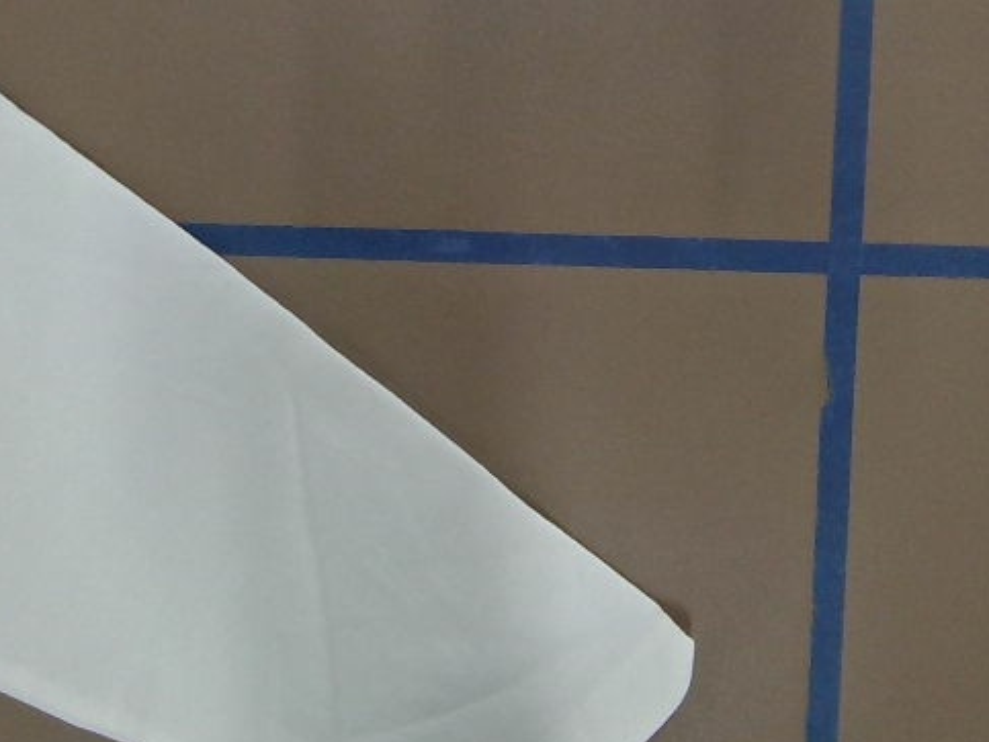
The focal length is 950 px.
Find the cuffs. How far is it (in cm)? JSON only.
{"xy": [261, 538], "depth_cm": 30.2}
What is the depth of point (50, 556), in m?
0.31
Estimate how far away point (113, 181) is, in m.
0.30
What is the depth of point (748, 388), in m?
0.29
